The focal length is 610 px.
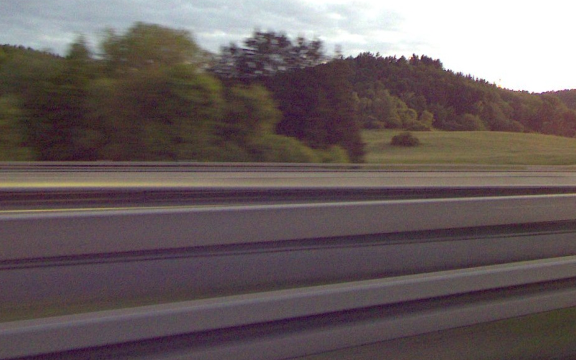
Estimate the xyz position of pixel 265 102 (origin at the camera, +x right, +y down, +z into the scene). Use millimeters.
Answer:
(-2231, -7464, 60233)

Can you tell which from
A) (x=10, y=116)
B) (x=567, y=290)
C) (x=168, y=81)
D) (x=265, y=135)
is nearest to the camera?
(x=567, y=290)

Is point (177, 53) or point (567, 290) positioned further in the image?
point (177, 53)

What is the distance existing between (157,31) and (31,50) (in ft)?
48.9

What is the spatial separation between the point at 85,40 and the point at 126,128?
27192 mm

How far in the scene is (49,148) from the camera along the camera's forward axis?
66.7 meters

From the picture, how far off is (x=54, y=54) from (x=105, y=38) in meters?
6.87

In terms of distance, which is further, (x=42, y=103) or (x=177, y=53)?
(x=177, y=53)

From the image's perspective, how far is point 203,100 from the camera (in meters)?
54.9

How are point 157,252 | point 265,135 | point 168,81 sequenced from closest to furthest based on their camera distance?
1. point 157,252
2. point 168,81
3. point 265,135

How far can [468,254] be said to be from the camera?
9665 millimetres

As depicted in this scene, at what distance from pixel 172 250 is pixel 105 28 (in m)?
79.2

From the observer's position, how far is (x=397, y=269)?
321 inches

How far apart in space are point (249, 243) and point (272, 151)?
57.3 meters

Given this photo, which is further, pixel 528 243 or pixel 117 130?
pixel 117 130

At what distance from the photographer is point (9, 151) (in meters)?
49.6

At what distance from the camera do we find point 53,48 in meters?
70.8

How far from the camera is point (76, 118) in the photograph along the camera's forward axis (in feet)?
216

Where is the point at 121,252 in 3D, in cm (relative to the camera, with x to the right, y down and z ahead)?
(-78, 32, 286)

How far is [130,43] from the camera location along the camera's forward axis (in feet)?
245

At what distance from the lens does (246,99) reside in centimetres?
5927

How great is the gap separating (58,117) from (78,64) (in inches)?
255

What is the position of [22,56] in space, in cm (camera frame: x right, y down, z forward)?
(-3094, -1387, 7046)
